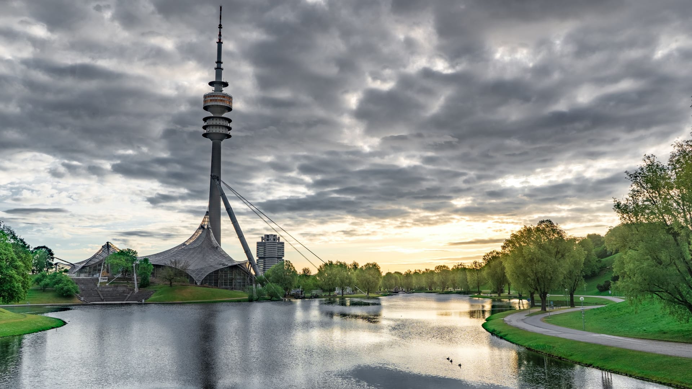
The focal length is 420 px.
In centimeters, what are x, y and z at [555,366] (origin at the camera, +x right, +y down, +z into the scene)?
(1612, 1329, 3219)

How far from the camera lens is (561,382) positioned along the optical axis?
27484 millimetres

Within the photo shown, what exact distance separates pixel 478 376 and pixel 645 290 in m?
17.8

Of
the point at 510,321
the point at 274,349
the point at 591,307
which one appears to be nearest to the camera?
the point at 274,349

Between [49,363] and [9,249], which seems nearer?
[49,363]

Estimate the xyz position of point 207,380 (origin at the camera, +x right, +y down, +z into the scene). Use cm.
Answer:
(-927, 1251, 2802)

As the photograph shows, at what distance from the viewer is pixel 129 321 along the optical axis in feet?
208

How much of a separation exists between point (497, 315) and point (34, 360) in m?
61.6

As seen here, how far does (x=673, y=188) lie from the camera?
36.4 meters

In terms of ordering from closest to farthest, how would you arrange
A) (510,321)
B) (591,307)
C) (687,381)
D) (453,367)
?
1. (687,381)
2. (453,367)
3. (510,321)
4. (591,307)

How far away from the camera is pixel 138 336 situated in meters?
47.7

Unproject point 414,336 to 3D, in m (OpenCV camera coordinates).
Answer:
(8.08, 16.79, 49.44)

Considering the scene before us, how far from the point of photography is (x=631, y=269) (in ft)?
119

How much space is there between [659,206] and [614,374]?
16.5 m

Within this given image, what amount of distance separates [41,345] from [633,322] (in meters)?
61.3

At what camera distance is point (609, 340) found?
38.1 m

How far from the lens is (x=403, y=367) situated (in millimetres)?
32094

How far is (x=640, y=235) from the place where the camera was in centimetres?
3775

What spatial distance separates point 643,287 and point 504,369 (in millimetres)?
14661

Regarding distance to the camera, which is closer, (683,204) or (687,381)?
(687,381)

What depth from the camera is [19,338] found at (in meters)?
45.4

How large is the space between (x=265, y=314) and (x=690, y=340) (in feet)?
205

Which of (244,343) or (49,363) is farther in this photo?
(244,343)
